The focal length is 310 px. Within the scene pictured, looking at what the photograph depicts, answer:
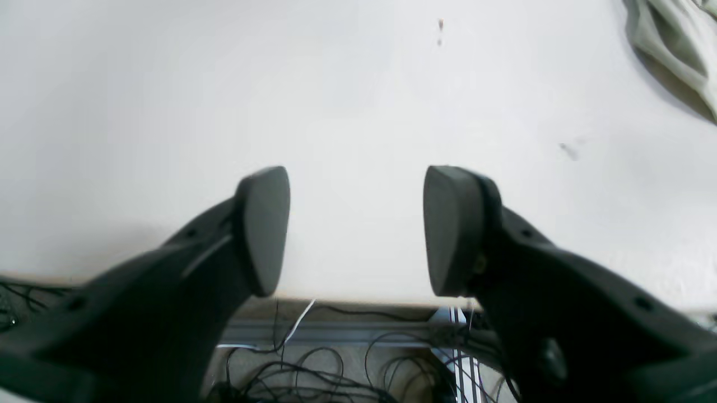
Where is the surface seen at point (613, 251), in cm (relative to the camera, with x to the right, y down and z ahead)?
(14.0, 2.6, 16.9)

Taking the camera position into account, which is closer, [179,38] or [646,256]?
[646,256]

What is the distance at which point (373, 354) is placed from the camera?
83.4 centimetres

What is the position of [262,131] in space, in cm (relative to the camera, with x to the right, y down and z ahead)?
(-6.6, -4.8, 19.9)

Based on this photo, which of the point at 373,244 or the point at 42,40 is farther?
the point at 42,40

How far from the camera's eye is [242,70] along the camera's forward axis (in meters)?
0.215

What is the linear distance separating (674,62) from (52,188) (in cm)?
40.9

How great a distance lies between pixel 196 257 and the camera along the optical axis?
7.0cm

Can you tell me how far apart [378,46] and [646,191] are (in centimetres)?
19.3

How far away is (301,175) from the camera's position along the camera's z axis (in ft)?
0.617

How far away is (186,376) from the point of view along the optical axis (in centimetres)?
6.7

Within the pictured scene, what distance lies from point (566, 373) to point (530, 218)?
0.128 m

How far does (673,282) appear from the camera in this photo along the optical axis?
0.165m

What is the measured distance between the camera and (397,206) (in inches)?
7.01

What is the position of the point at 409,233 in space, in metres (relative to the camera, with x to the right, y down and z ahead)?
(0.026, 0.016, 0.174)

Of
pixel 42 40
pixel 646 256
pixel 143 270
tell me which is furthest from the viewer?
pixel 42 40

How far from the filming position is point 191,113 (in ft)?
0.680

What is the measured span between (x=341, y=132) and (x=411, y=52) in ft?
0.256

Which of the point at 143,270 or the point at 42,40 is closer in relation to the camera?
the point at 143,270

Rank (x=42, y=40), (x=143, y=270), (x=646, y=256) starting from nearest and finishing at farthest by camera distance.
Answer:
1. (x=143, y=270)
2. (x=646, y=256)
3. (x=42, y=40)

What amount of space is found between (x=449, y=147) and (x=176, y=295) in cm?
16.3

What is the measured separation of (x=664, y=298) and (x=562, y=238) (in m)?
0.061

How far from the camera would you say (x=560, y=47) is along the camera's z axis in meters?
0.205
